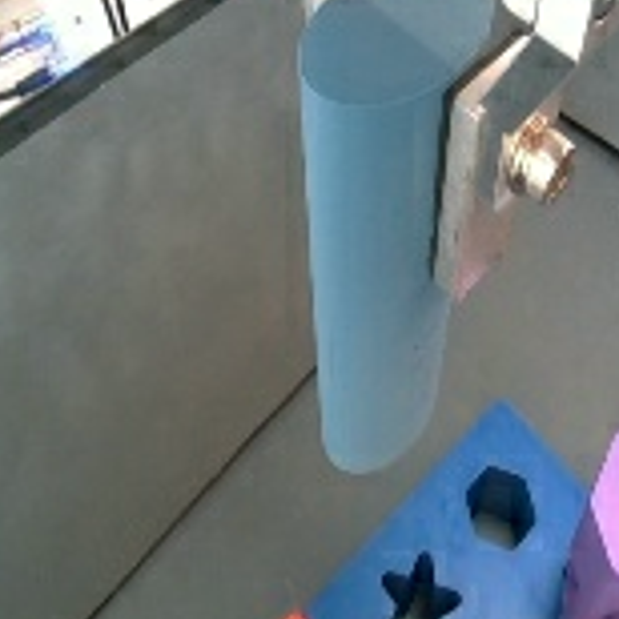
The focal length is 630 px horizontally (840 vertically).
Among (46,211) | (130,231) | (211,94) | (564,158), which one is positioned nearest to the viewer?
(564,158)

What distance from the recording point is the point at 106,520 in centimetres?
41.8

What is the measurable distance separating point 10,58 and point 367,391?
0.701m

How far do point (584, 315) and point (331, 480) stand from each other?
9.27 inches

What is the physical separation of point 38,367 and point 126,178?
105mm

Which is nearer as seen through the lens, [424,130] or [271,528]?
[424,130]

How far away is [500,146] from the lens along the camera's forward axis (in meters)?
0.111

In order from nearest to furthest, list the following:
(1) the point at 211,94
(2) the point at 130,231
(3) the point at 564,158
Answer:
(3) the point at 564,158 → (2) the point at 130,231 → (1) the point at 211,94

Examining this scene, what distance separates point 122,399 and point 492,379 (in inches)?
10.65

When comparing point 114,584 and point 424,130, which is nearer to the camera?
point 424,130

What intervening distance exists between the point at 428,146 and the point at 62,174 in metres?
0.338

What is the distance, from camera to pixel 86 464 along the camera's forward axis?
41.1 cm

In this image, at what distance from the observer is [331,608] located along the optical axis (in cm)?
35.7

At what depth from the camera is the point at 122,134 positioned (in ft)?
1.389

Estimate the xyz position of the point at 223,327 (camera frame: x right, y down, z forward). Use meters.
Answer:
(-0.060, 0.010, 0.457)

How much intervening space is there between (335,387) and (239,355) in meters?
0.298

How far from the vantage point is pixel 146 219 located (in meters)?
0.430

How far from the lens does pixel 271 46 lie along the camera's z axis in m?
0.476

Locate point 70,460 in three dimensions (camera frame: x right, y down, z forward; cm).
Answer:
(-14.8, 7.1, 40.5)

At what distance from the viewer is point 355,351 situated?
15.8 centimetres

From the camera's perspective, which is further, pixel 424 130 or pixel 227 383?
pixel 227 383

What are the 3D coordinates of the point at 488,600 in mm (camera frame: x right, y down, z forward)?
(103, 126, 350)

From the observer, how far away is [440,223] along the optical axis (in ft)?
0.432
